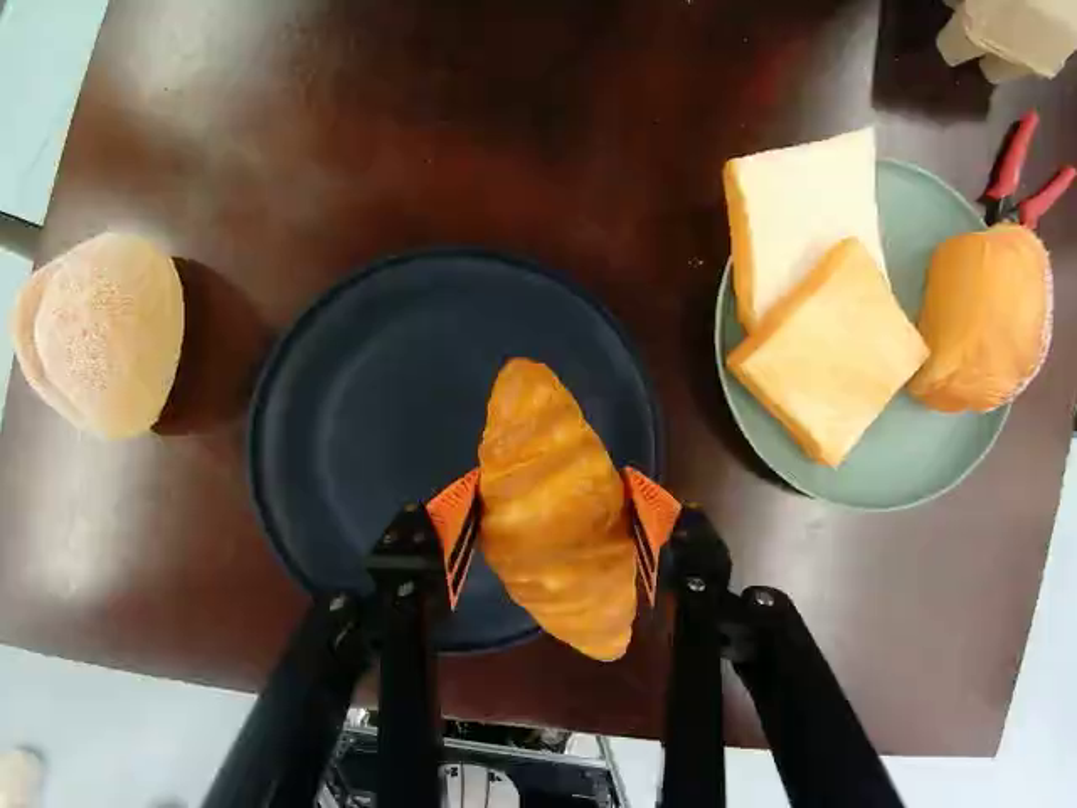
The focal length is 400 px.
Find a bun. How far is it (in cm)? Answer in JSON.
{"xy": [985, 322], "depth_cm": 26.2}
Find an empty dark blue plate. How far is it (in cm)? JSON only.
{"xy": [362, 423], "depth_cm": 25.6}
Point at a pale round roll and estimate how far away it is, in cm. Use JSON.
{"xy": [106, 334], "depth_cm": 19.6}
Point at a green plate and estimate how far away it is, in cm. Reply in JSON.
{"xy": [875, 492], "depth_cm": 29.7}
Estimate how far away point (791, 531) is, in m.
0.302
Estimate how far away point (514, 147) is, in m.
0.270
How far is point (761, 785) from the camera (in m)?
1.110
